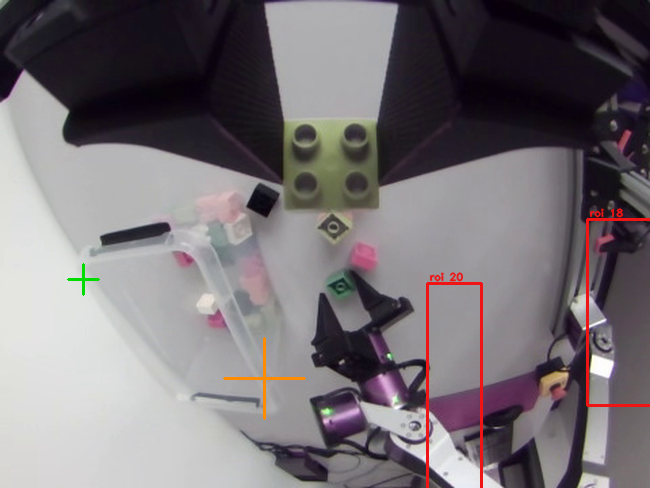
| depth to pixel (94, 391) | 44.6 cm |
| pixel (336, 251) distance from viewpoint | 44.0 cm |
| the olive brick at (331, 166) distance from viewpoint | 9.8 cm |
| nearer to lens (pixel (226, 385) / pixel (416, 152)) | Pixel (416, 152) |
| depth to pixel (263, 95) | 7.2 cm |
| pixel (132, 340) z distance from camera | 33.7 cm |
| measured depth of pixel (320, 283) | 47.5 cm |
